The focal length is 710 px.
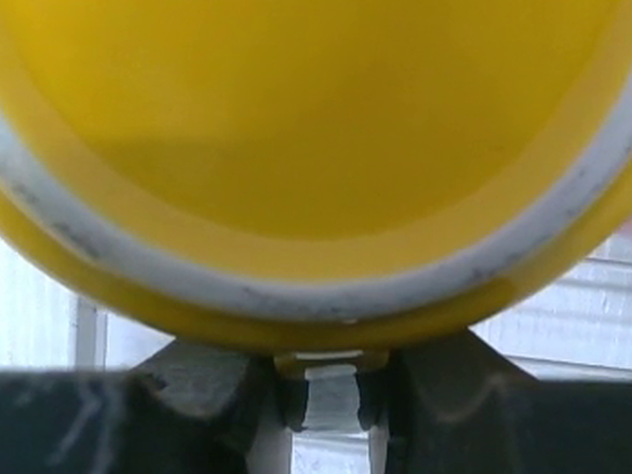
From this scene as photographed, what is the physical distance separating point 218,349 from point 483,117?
0.043 meters

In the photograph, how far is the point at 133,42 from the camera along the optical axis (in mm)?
82

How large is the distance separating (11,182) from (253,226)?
0.028m

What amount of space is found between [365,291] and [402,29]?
0.100 feet

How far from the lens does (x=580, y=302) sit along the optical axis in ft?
0.701

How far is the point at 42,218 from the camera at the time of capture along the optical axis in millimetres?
83

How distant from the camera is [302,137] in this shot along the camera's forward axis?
0.083m

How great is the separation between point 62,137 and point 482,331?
0.161 metres

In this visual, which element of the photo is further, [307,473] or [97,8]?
[307,473]

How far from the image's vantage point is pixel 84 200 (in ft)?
0.273

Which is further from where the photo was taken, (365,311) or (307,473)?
(307,473)

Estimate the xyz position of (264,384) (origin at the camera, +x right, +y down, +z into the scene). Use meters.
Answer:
(-0.005, 0.015, 0.077)

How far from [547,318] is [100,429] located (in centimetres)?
19.9

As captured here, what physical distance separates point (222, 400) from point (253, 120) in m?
0.032

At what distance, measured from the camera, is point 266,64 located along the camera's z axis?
8.2 centimetres

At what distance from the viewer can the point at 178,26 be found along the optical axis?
8.1cm

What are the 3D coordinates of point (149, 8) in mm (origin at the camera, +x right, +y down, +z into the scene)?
(-19, -27, 81)

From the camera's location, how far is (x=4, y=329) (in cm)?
22.6

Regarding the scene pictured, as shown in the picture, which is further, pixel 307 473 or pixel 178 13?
pixel 307 473

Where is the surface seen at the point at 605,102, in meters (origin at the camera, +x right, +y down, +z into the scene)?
(0.033, -0.015, 0.077)

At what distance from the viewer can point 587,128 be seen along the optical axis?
0.258ft
